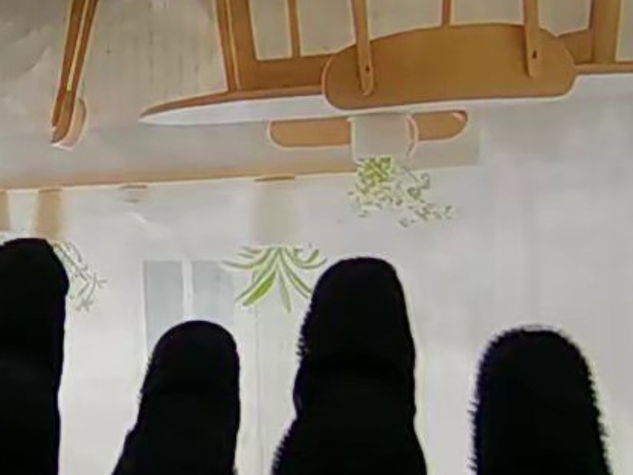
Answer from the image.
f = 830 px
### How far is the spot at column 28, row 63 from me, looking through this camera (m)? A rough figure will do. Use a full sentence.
Looking through the camera, the spot at column 28, row 63 is about 0.73 m away.

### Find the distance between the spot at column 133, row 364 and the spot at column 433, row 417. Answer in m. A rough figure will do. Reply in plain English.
Straight-line distance, the spot at column 133, row 364 to the spot at column 433, row 417: 0.25 m.

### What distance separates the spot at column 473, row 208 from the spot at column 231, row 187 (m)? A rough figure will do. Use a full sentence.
Measured point to point, the spot at column 473, row 208 and the spot at column 231, row 187 are 0.19 m apart.

